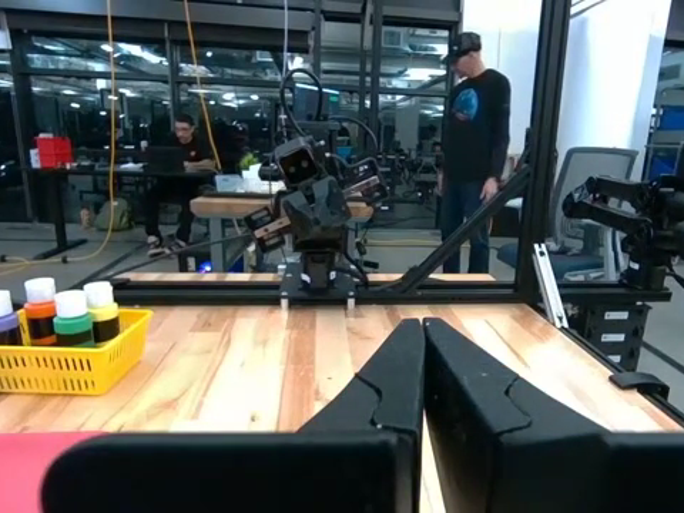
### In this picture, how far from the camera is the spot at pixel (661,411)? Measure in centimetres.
Roughly 45.3 cm from the viewpoint.

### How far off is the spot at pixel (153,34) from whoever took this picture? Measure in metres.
Somewhere near 4.541 m.

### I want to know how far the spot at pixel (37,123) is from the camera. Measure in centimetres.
Maybe 472.3 cm.

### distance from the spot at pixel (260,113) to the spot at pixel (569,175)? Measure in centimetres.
approx 307.5 cm

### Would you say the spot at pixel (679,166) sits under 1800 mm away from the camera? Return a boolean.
True

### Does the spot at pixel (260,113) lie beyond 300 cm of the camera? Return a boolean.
True

